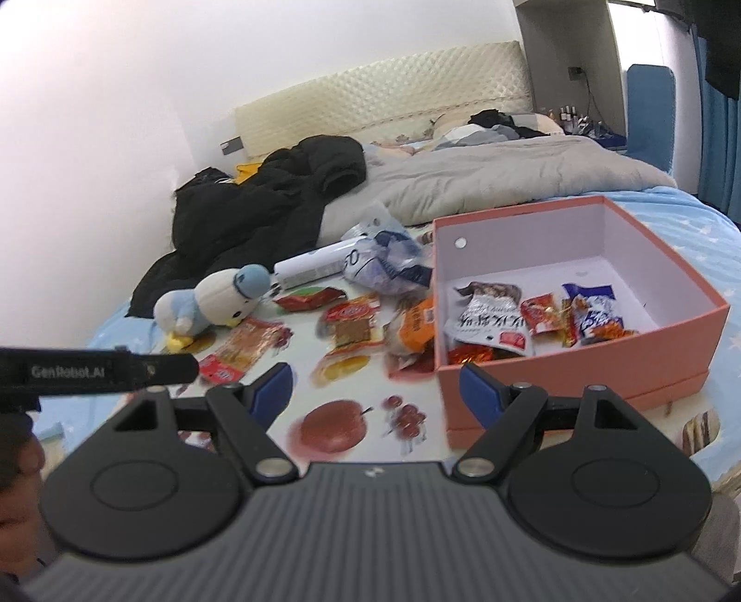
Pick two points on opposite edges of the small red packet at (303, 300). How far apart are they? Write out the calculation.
Real span ≈ 13.4 cm
Edge pixels: (276, 304), (346, 296)
Span in the image = √((346 - 276)² + (304 - 296)²) = 70 px
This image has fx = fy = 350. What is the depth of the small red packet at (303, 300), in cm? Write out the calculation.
Distance = focal length × real span / span in the image = 350 × 13.4 / 70 = 67.0 cm
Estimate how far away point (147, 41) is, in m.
1.496
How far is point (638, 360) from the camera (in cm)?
22.9
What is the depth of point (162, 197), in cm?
174.4
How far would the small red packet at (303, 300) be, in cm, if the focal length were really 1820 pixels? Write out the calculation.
Distance = focal length × real span / span in the image = 1820 × 13.4 / 70 = 348.4 cm
